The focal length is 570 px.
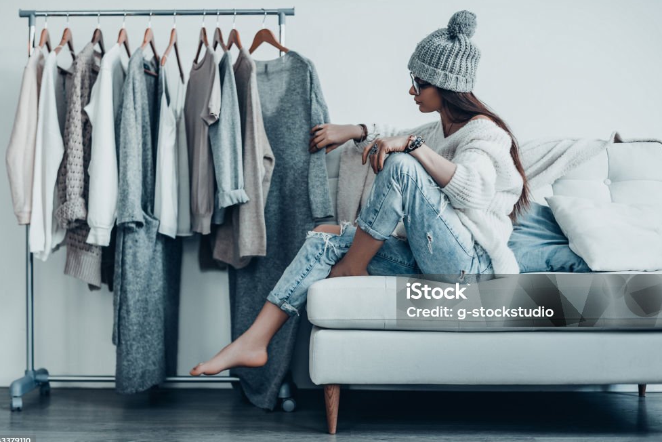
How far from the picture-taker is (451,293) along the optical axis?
1.48m

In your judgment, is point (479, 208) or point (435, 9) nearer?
point (479, 208)

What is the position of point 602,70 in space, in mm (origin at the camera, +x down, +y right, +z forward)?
(-604, 1089, 2284)

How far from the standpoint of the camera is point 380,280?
59.4 inches

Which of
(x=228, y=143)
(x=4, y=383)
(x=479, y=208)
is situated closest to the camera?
(x=479, y=208)

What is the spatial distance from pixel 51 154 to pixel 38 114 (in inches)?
5.7

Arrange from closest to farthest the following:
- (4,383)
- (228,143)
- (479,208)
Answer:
1. (479,208)
2. (228,143)
3. (4,383)

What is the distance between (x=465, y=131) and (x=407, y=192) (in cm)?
32

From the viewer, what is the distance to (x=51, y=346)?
2195 millimetres

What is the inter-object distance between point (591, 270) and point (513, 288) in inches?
16.2

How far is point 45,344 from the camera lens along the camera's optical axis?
2.19 m

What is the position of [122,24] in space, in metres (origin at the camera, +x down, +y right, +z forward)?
(-0.73, -0.77, 2.11)

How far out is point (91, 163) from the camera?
179cm

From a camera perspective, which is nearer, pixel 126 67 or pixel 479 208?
pixel 479 208

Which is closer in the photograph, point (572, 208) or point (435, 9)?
point (572, 208)

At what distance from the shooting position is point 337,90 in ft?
7.45

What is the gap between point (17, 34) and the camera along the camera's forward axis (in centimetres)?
224

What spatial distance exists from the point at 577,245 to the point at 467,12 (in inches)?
31.2

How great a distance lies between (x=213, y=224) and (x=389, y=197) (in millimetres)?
766

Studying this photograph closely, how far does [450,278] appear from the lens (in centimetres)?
153

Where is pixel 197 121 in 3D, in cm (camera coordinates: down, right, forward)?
(-34, -45, 192)

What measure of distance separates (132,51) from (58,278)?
37.5 inches

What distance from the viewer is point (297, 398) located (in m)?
1.93
